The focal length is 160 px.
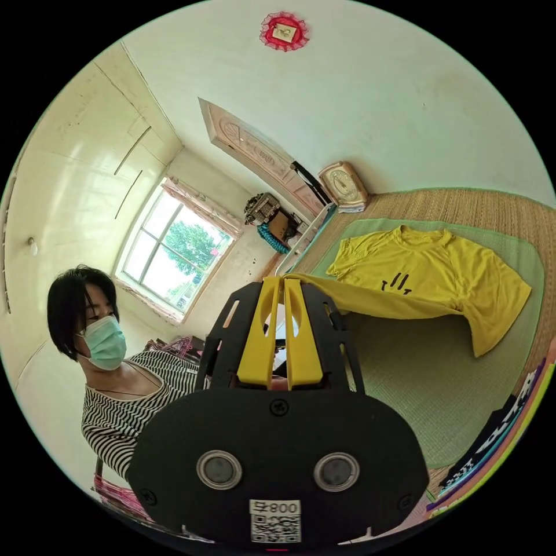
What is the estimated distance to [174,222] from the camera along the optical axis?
10.845 ft

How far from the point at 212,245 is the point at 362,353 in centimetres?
389.9

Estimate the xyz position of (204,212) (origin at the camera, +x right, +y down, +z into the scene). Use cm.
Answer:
(-170.1, -158.9, 323.9)

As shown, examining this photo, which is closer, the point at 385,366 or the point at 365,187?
the point at 385,366

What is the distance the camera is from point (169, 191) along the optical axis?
283.3 centimetres

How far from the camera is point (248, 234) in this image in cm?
366.9

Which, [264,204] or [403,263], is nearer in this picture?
[403,263]

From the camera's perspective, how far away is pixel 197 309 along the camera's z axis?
4033mm

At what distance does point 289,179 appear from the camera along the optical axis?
1.919m

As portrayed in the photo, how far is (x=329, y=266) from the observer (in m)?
1.057

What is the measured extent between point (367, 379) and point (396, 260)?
527mm

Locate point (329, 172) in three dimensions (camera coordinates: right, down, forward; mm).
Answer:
(402, -885, 1093)

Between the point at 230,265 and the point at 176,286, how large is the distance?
1640 millimetres

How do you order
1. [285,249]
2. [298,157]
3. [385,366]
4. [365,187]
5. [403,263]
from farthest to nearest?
[285,249] → [298,157] → [365,187] → [403,263] → [385,366]

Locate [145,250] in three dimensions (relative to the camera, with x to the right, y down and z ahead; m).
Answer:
(-3.470, -0.855, 3.321)

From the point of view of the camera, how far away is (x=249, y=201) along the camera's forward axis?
9.680 feet

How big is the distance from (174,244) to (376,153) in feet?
13.907

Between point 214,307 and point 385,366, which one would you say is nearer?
point 385,366

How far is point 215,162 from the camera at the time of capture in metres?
2.710

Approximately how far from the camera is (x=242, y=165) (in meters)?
2.169

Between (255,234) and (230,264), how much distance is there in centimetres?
95.2

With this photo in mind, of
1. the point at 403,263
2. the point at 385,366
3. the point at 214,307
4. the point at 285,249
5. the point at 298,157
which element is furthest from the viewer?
the point at 214,307

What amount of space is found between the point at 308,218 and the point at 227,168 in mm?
1967
